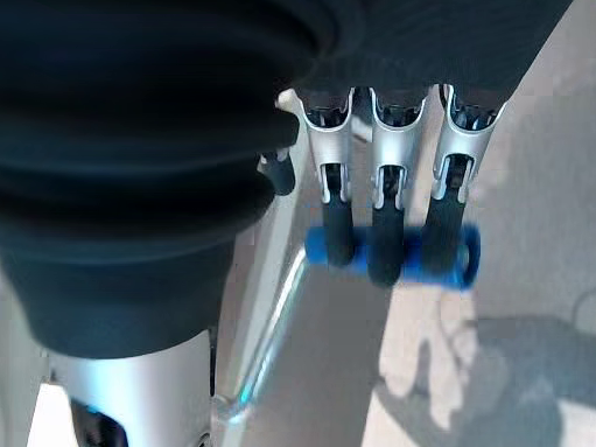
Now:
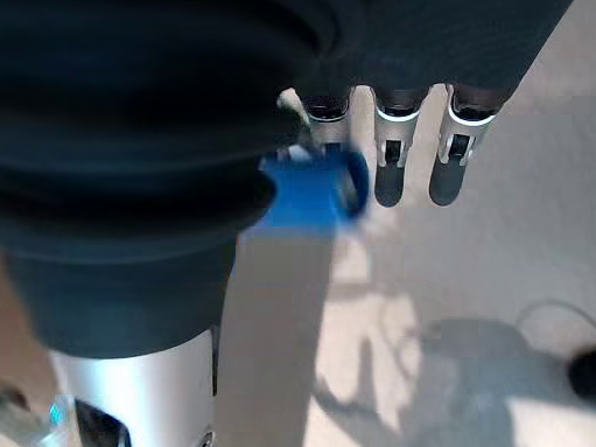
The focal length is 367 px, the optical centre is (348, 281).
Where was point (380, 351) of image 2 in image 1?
[437, 345]
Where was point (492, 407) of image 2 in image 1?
[539, 407]
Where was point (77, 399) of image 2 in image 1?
on the gripper
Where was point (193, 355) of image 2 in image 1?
on the gripper
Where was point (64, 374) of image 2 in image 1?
on the gripper
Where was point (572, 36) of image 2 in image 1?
out of view
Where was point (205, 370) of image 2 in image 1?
on the gripper
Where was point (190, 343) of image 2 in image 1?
on the gripper
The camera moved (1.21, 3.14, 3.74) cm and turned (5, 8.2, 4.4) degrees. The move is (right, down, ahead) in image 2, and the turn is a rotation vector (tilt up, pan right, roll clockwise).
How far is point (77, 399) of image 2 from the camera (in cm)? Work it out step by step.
Same point in image 1: it moves with the camera, so can't triangulate
Depth by eye ~ 7.2 cm
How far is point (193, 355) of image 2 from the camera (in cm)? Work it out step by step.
Same point in image 1: it moves with the camera, so can't triangulate
Depth by eye ~ 7.5 cm
